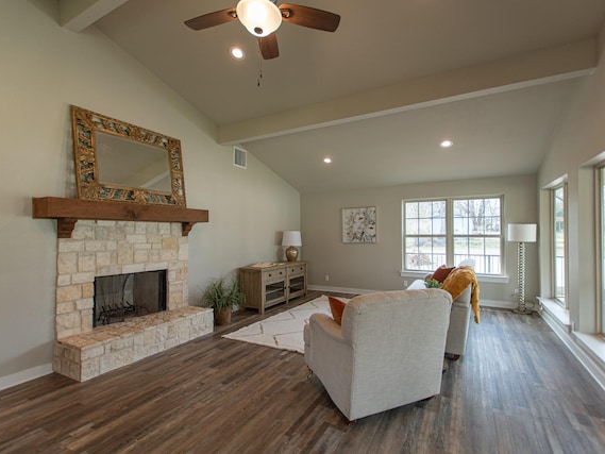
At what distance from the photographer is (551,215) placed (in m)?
4.64

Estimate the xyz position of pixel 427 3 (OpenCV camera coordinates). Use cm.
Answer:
(109, -192, 257)

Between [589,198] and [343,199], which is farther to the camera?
[343,199]

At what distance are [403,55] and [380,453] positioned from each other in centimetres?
345

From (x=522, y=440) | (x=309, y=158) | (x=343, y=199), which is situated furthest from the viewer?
(x=343, y=199)

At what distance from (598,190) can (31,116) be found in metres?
5.70

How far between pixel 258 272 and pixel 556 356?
4029 mm

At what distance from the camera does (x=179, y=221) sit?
4.07m

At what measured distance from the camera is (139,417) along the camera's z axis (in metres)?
2.29

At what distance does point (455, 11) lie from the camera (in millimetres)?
2585

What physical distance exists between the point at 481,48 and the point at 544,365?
319 centimetres

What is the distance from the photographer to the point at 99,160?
11.1 ft

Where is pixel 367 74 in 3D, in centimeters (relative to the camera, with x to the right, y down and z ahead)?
(75, -174, 345)

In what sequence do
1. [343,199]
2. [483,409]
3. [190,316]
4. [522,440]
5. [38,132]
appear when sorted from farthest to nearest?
[343,199] > [190,316] > [38,132] > [483,409] > [522,440]

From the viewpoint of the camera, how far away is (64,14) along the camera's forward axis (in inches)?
122

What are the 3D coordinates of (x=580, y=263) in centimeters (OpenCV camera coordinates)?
(300, 39, 315)

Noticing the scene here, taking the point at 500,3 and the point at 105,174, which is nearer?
the point at 500,3

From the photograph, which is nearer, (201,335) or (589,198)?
(589,198)

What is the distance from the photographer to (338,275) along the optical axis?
6.72m

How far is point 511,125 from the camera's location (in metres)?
3.90

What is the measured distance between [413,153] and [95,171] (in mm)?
4320

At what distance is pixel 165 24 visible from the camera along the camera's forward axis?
10.7 ft

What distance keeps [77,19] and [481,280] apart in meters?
6.55
